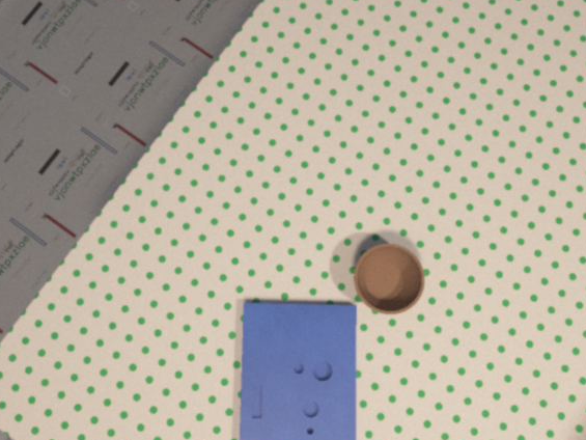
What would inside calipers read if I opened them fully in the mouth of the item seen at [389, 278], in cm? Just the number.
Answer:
7.7
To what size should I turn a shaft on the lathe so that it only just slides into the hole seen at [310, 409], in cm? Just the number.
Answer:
1.9
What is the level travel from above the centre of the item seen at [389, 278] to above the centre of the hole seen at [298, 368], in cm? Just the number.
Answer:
15.1
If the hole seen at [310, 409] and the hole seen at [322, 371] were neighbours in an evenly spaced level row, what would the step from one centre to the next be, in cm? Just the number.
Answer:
4.7
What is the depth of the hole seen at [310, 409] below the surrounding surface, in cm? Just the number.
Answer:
0.6
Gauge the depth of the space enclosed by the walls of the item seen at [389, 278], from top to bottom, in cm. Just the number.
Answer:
3.5
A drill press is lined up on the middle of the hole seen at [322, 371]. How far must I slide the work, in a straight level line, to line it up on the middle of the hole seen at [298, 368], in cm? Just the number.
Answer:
2.9
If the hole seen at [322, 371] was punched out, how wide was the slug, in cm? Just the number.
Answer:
2.4
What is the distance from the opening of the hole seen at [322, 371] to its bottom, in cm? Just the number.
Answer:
0.8
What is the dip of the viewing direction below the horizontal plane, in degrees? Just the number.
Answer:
80
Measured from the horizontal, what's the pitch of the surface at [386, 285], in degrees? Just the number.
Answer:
0
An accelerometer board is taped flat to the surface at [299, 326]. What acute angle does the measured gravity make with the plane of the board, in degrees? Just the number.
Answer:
90
